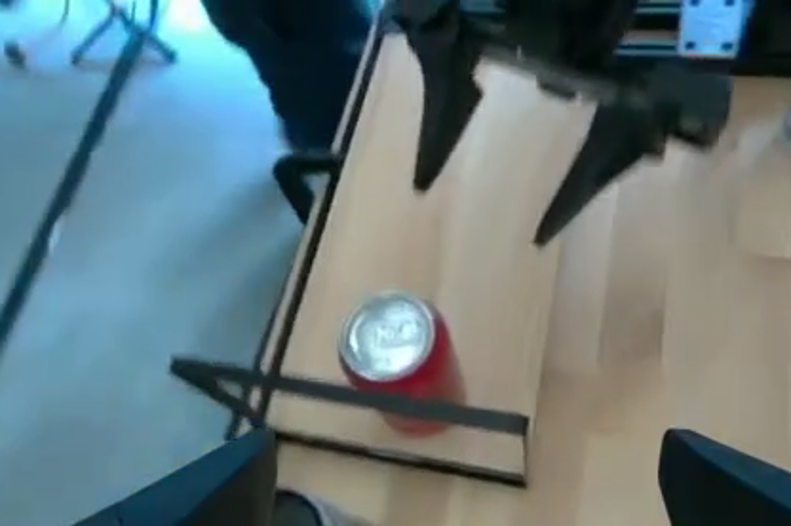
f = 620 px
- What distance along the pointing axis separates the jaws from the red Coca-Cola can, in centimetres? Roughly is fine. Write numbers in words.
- Twenty-two centimetres.
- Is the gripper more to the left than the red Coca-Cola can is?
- No.
